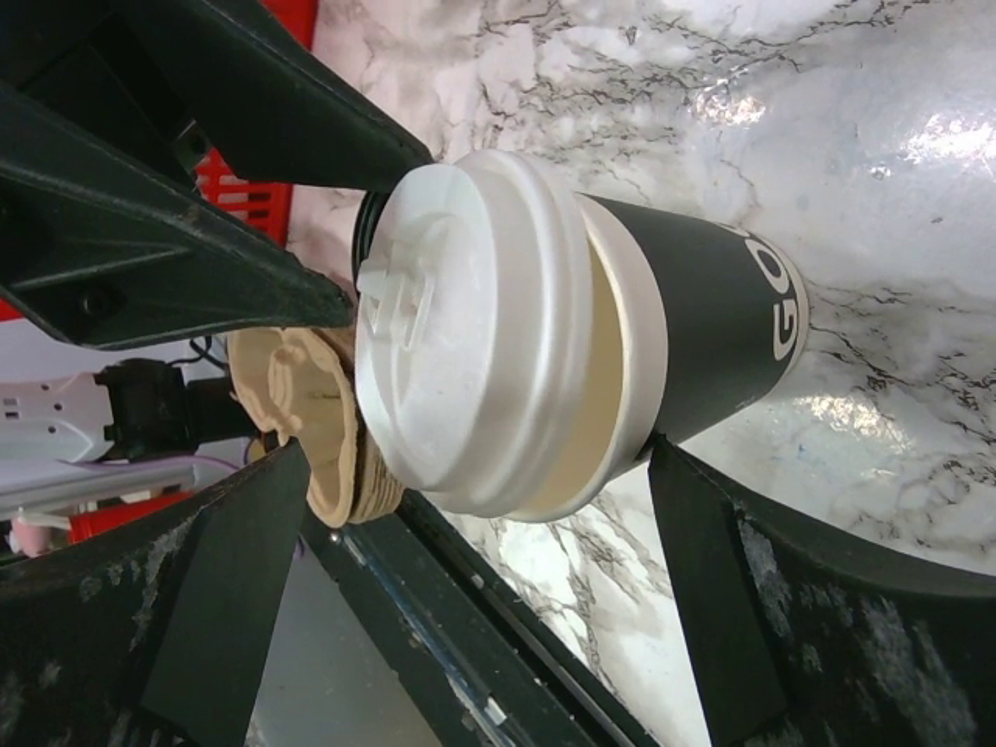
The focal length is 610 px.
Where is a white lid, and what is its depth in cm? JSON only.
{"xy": [475, 273], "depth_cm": 12.3}
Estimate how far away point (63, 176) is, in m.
0.118
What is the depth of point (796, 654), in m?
0.077
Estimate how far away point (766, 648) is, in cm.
8.5
